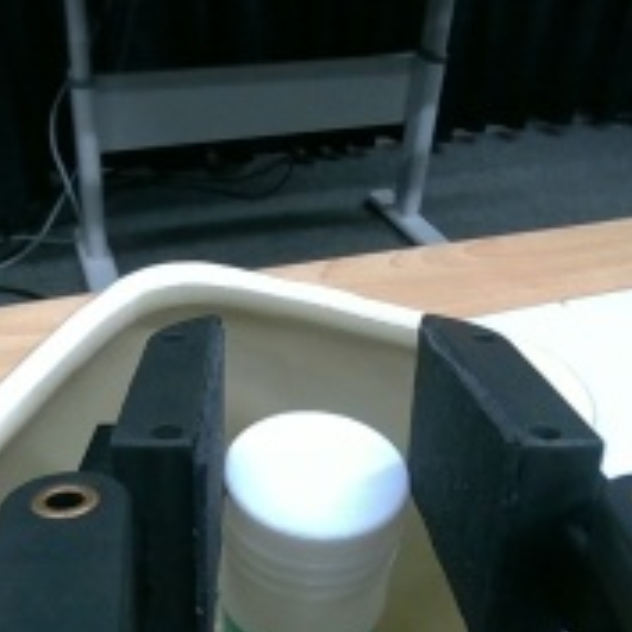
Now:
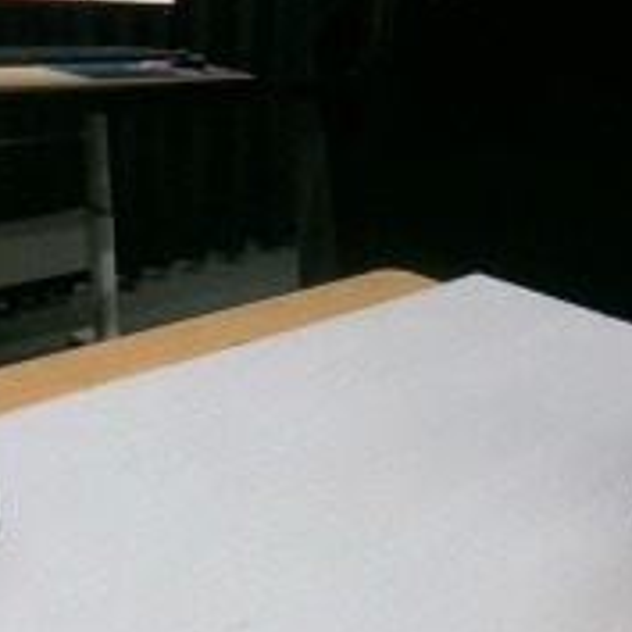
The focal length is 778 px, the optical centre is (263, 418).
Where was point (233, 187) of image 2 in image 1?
[576, 44]
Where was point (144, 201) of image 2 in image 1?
[471, 51]
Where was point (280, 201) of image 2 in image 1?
[626, 67]
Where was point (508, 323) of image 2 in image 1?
out of view
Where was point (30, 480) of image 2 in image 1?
hidden
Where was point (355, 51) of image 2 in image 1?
out of view
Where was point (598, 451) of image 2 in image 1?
out of view
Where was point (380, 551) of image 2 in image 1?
out of view
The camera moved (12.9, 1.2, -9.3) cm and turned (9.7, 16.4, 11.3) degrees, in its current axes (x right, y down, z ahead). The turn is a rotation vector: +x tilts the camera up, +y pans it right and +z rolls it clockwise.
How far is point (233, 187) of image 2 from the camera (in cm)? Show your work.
Match in image 1: (576, 44)
Lens distortion: small
Corrected for the turn = (576, 44) rotated by (-9.7, -16.4, -11.3) degrees = (271, 184)
Parallax in x = 271 - 233 = 38 px
Pixels from centre = 271 - 263 = 8 px
Depth = (focal length * move right - pixels from centre * move ahead) / parallax = (778 * 12.9 - 8 * (-9.3)) / 38 = (10036.2 - (-74.4)) / 38 = 10110.6 / 38 = 266.1 cm
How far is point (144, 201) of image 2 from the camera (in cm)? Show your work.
Match in image 1: (471, 51)
Lens distortion: small
Corrected for the turn = (471, 51) rotated by (-9.7, -16.4, -11.3) degrees = (182, 198)
Parallax in x = 182 - 144 = 38 px
Pixels from centre = 182 - 263 = -81 px
Depth = (focal length * move right - pixels from centre * move ahead) / parallax = (778 * 12.9 - (-81) * (-9.3)) / 38 = (10036.2 - 753.3) / 38 = 9282.9 / 38 = 244.3 cm
